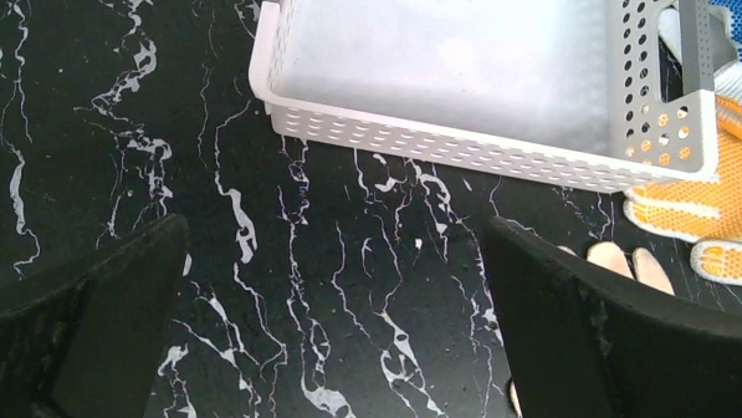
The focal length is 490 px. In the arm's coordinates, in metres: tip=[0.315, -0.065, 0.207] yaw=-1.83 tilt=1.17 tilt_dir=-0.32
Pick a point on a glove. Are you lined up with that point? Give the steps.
Glove: pixel (694, 210)
Spot straight below the gripper: (293, 276)
Offset right in the picture ≈ 0.310 m
Offset up in the picture ≈ 0.054 m
Picture right, in the arm's axes = (cos(yaw), sin(yaw)) = (cos(-1.83), sin(-1.83)) = (-0.256, -0.967)
Picture up, in the arm's axes = (-sin(yaw), cos(yaw)) = (0.967, -0.256)
Move = offset right · picture right + offset up · picture up = 0.310 · (-0.256, -0.967) + 0.054 · (0.967, -0.256) = (-0.027, -0.314) m
Target = tip + move = (0.315, -0.065) + (-0.027, -0.314) = (0.288, -0.379) m
Distance to move = √((-0.027)² + (-0.314)²) = 0.315 m
Lined up (within 0.02 m)? 0.315 ≥ 0.02, so no
